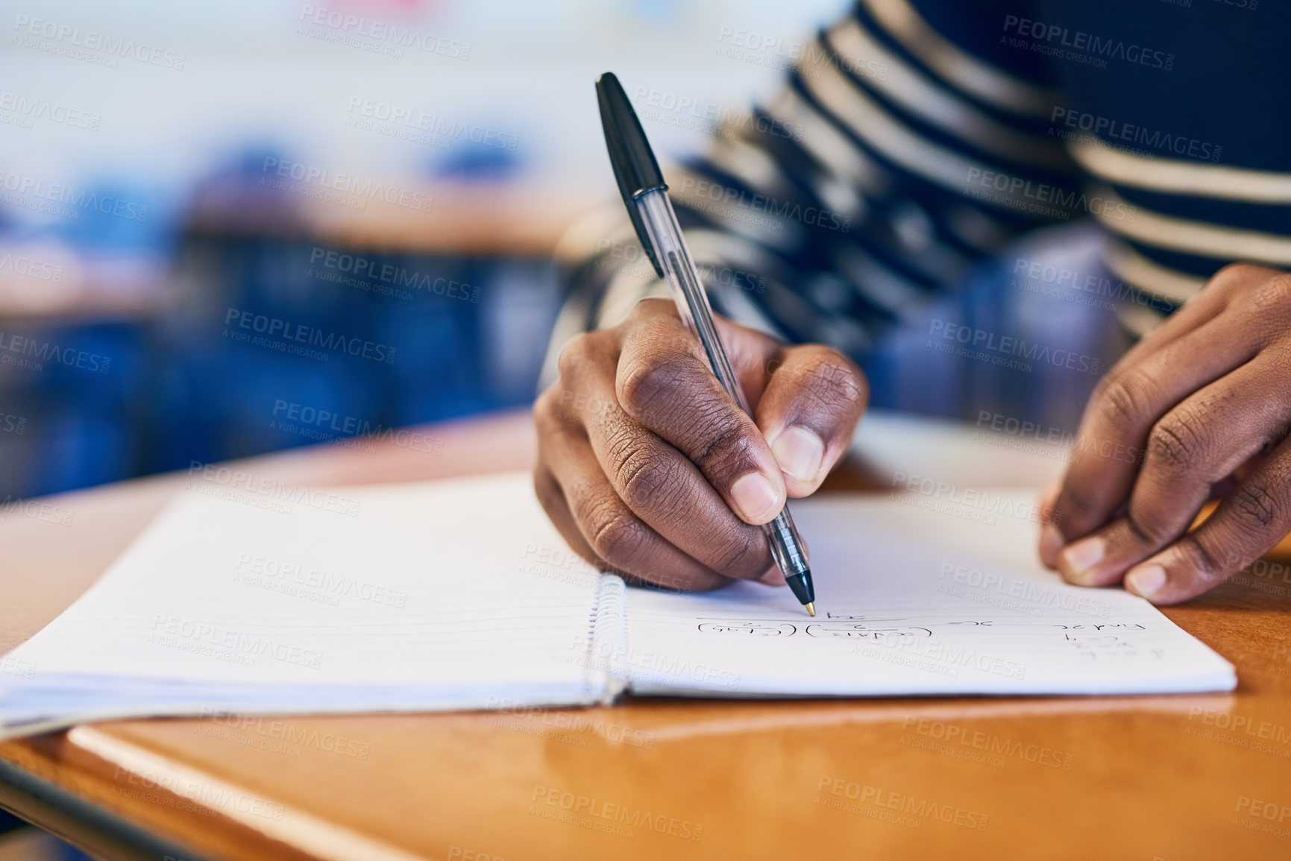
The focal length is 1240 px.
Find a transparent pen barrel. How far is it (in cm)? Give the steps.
Pixel: (710, 344)
Endpoints: (648, 192), (799, 572)
Apparent size = √((799 - 648)² + (572 - 192)²) = 409 px
Actual size ≈ 10.7 cm
Depth = focal length · actual size / apparent size = 1240 · 10.7 / 409 = 32.4 cm
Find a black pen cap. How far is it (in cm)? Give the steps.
Pixel: (628, 153)
Endpoints: (607, 72), (661, 276)
Apparent size = √((661 - 607)² + (276 - 72)²) = 211 px
Actual size ≈ 5.5 cm
Depth = focal length · actual size / apparent size = 1240 · 5.5 / 211 = 32.3 cm
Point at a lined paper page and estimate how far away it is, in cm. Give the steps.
Pixel: (916, 615)
Endpoints: (632, 615), (1230, 666)
Apparent size = √((1230 - 632)² + (666 - 615)²) = 600 px
Actual size ≈ 14.0 cm
Depth = focal length · actual size / apparent size = 1240 · 14.0 / 600 = 28.9 cm
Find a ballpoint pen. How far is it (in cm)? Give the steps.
Pixel: (686, 289)
Endpoints: (600, 77), (814, 615)
Apparent size = √((814 - 600)² + (615 - 77)²) = 579 px
Actual size ≈ 15.1 cm
Depth = focal length · actual size / apparent size = 1240 · 15.1 / 579 = 32.3 cm
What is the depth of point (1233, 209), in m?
0.428
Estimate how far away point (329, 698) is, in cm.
25.2
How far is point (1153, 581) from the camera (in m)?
0.309
